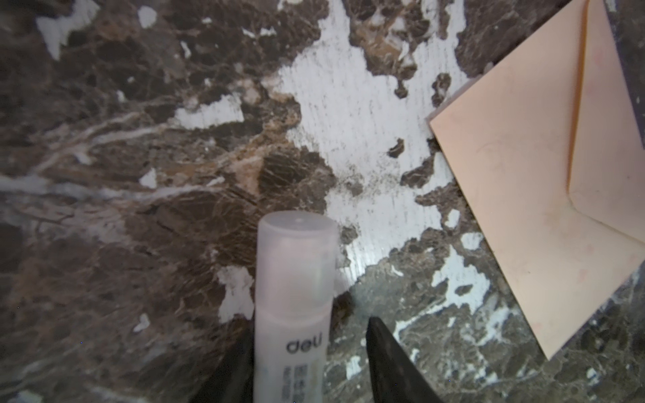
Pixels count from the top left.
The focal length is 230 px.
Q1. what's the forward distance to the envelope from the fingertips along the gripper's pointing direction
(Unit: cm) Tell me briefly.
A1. The envelope is 5.5 centimetres ahead.

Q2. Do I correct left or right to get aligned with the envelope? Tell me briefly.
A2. Right, I think.

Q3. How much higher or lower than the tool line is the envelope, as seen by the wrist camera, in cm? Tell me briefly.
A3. You need 6.3 centimetres up.

